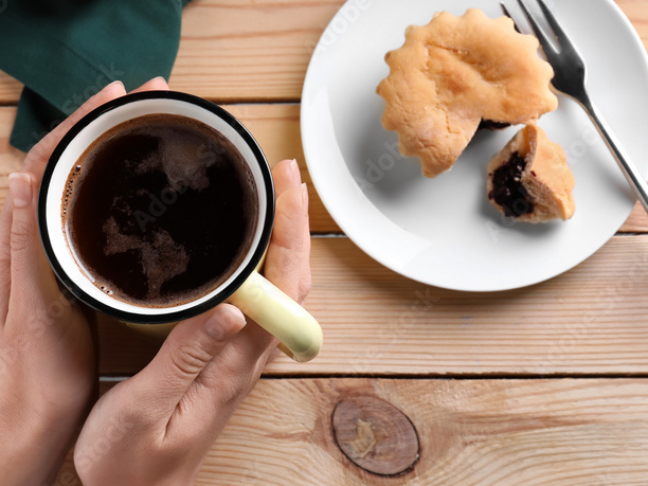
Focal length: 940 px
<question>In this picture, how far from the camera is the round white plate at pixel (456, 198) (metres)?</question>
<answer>Its depth is about 0.435 m.</answer>
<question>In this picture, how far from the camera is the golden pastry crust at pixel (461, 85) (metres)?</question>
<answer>Its depth is about 0.417 m.</answer>
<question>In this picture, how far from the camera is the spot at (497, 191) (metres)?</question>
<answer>Its depth is about 0.429 m.</answer>
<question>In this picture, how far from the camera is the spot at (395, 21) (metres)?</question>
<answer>Its depth is about 0.441 m.</answer>
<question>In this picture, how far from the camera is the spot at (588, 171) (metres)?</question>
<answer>Its depth is about 0.432 m.</answer>
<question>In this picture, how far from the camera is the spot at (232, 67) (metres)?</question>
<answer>Its depth is about 0.452 m.</answer>
